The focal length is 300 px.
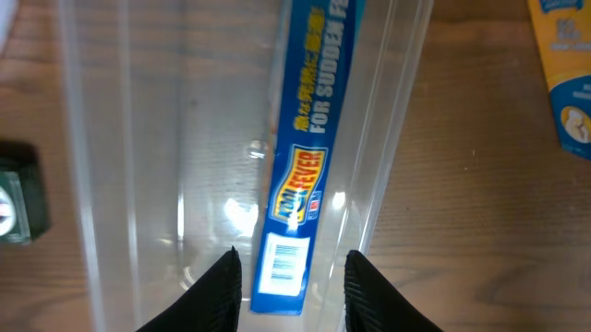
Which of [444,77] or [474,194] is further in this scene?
[474,194]

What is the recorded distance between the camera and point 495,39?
0.661 feet

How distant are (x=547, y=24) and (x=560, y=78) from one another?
36mm

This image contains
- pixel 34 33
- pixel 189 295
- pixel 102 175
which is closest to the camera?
pixel 189 295

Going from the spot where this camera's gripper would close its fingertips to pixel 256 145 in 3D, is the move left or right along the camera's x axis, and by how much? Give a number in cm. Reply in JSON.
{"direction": "left", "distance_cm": 2.7}

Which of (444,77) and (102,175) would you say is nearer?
(444,77)

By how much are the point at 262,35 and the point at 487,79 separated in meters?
0.161

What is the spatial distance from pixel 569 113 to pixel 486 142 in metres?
0.050

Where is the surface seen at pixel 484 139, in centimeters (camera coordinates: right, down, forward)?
(14.5, -1.9, 22.5)

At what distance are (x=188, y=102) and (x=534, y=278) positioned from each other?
33.5 centimetres

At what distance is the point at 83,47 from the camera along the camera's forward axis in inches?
8.06

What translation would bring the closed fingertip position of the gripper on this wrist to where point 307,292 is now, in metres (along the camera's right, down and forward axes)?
(0.013, 0.084, 0.181)

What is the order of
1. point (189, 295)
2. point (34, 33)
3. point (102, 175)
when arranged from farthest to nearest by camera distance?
point (102, 175)
point (34, 33)
point (189, 295)

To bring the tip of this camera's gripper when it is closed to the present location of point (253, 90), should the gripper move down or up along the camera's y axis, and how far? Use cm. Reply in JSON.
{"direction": "up", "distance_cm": 8.7}

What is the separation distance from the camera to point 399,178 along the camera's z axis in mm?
237

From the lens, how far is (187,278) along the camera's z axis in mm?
271

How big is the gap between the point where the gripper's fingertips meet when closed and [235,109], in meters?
0.150

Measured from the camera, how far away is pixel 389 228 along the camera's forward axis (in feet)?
0.827

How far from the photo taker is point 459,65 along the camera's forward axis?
20.7 centimetres

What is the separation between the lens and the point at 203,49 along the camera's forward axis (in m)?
0.204

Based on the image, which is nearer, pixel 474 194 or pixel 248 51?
pixel 248 51

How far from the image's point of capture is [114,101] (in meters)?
0.217

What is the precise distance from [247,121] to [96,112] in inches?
4.40

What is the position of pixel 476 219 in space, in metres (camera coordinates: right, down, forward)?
(0.154, 0.046, 0.249)

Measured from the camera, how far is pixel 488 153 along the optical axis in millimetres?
229

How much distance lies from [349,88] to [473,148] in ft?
0.353

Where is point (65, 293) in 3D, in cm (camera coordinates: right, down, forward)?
(-21.4, 12.1, 27.8)
